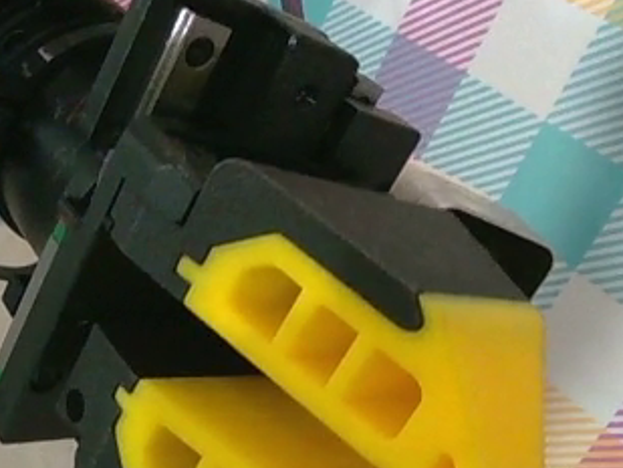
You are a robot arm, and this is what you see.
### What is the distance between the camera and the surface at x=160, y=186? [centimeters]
12.5 centimeters

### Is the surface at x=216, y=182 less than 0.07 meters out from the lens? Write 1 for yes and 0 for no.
0

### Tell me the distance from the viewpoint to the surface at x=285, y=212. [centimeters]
11.5 centimeters

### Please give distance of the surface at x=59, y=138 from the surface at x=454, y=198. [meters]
0.095 meters

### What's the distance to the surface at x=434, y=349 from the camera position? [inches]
4.2 inches

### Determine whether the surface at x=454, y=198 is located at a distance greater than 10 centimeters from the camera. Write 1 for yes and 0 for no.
1

